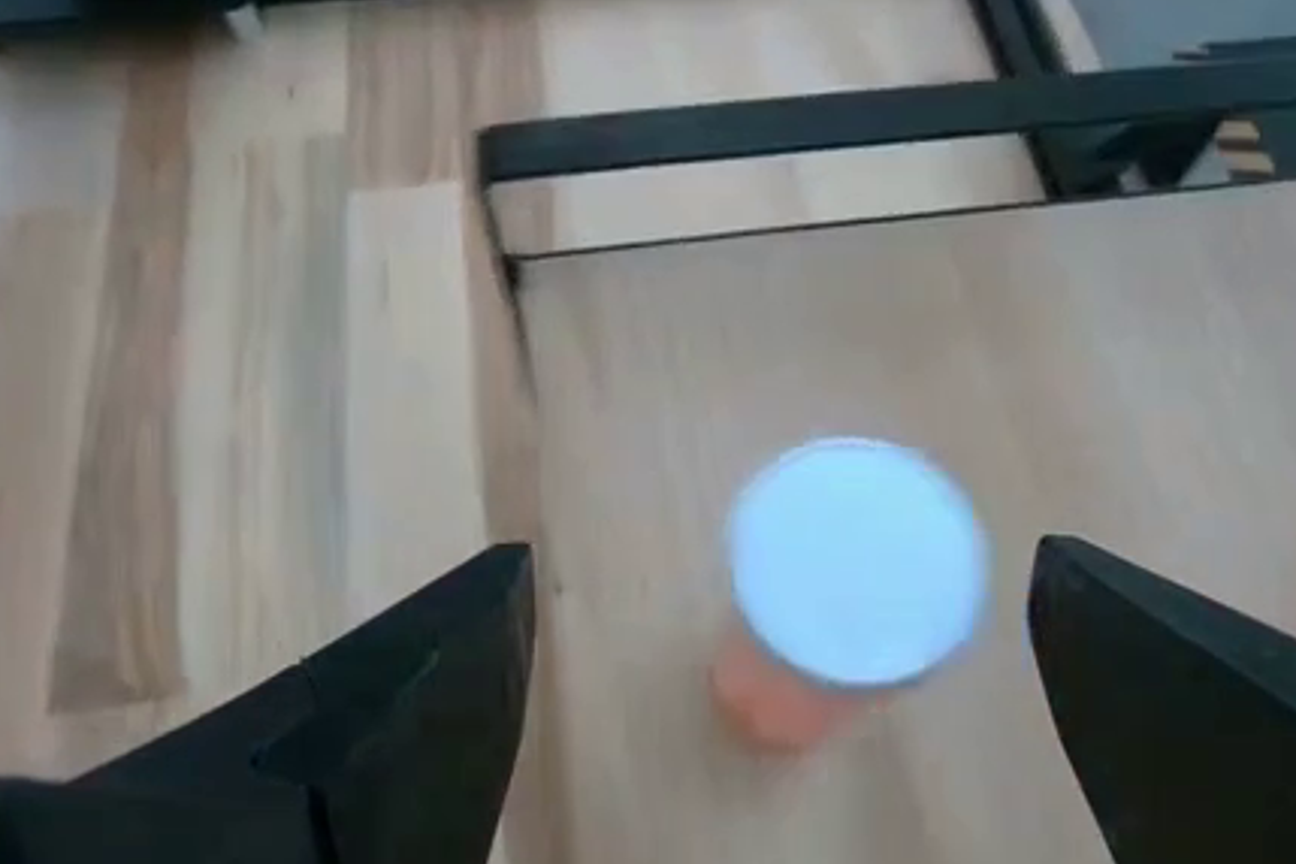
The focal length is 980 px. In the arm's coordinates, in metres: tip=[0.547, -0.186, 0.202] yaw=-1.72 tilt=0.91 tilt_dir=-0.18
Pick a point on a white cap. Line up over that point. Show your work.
White cap: pixel (850, 569)
Spot straight below the gripper: (788, 580)
Error right in the picture ≈ 0.005 m
Error up in the picture ≈ -0.003 m
Picture right, in the arm's axes = (cos(yaw), sin(yaw)) = (cos(-1.72), sin(-1.72)) = (-0.149, -0.989)
Picture up, in the arm's axes = (-sin(yaw), cos(yaw)) = (0.989, -0.149)
Move = error right * picture right + error up * picture up = 0.005 * (-0.149, -0.989) + (-0.003) * (0.989, -0.149) = (-0.004, -0.004) m
New position = tip + move = (0.547, -0.186) + (-0.004, -0.004) = (0.543, -0.190) m
Length of the move = sqrt((-0.004)^2 + (-0.004)^2) = 0.006 m
Lined up before the move (within 0.02 m)? 0.006 < 0.02, so yes
